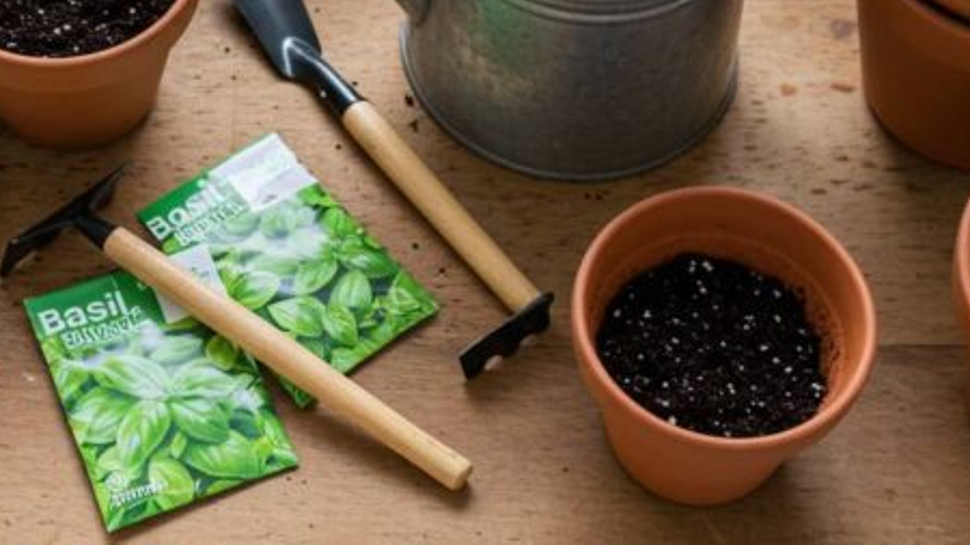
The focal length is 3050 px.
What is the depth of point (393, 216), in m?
1.341
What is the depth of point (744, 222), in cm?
126.1
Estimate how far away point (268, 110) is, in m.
1.379
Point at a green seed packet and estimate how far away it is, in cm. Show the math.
Position in the image: (292, 255)
Edge pixels: (190, 179), (399, 337)
Apparent span = √((399 − 190)² + (337 − 179)²) = 262 px
Physical span ≈ 11.3 cm
Depth = focal length × physical span ÷ apparent span = 3050 × 11.3 ÷ 262 = 131.5 cm
